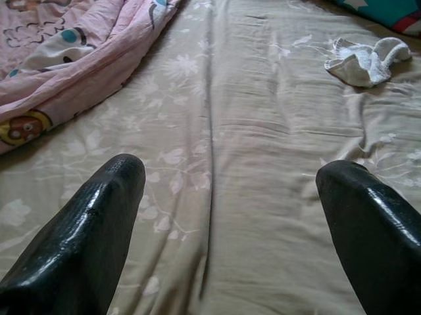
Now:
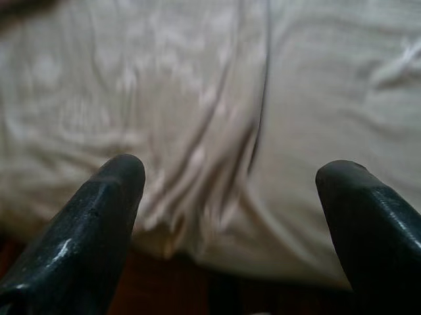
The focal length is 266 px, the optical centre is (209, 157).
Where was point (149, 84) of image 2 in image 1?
hidden
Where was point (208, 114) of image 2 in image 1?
[162, 240]
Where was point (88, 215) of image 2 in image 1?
on the gripper
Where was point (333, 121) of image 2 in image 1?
[275, 235]
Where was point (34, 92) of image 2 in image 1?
out of view
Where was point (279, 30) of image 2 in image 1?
[222, 159]
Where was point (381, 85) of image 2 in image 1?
[311, 200]
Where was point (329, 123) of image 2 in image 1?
[272, 238]
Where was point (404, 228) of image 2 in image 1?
on the gripper
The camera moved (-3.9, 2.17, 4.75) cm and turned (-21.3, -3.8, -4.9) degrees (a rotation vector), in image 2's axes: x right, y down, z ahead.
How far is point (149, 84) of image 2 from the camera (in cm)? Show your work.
Same point in image 1: hidden, so can't triangulate
Estimated depth ~ 32.7 cm
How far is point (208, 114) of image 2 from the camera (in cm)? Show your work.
Same point in image 1: (162, 240)
Lens distortion: small
With the camera's turn undone = (162, 240) rotated by (21.3, 3.8, 4.9) degrees = (179, 135)
Shift in x = 179 - 208 = -29 px
Pixels from centre = 179 - 209 = -30 px
Depth = (focal length * move right - pixels from centre * move ahead) / shift = (266 * (-3.9) - (-30) * 4.75) / (-29) = (-1037.4 - (-142.5)) / (-29) = -894.9 / (-29) = 30.9 cm
